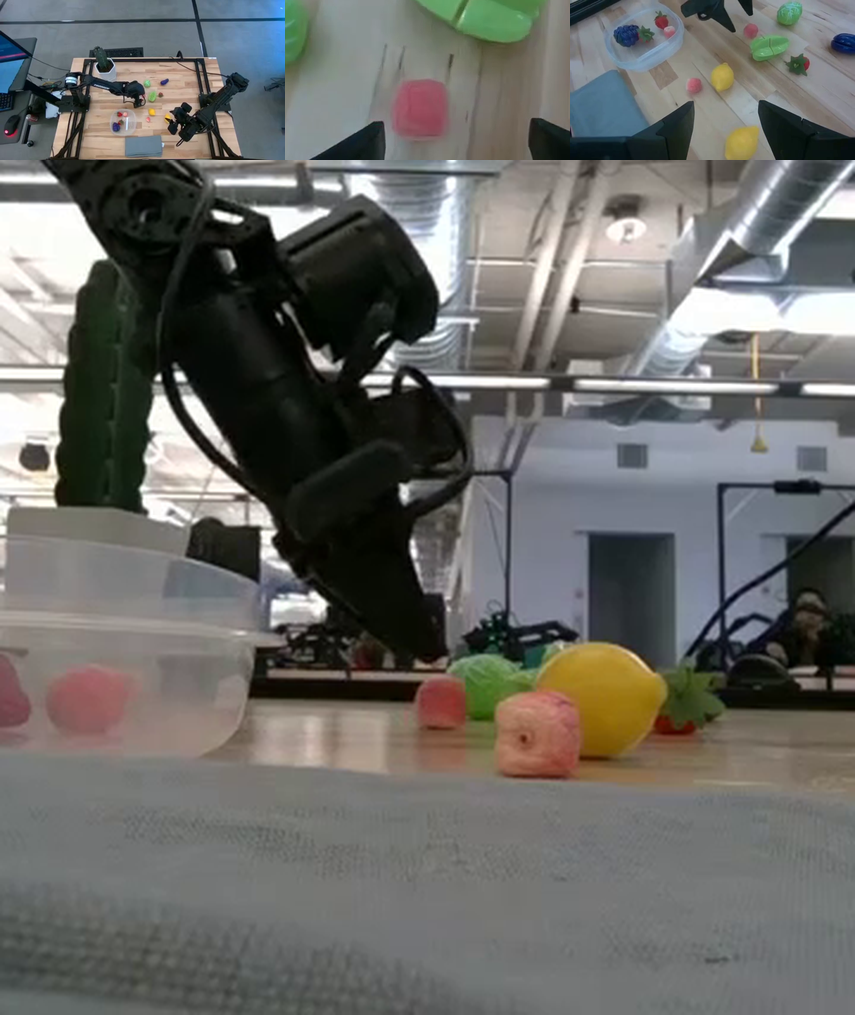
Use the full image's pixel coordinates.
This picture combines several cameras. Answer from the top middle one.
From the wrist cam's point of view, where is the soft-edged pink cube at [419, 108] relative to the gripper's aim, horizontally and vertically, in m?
0.015 m to the left / 0.000 m up

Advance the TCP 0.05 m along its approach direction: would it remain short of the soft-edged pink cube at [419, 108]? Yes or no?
no

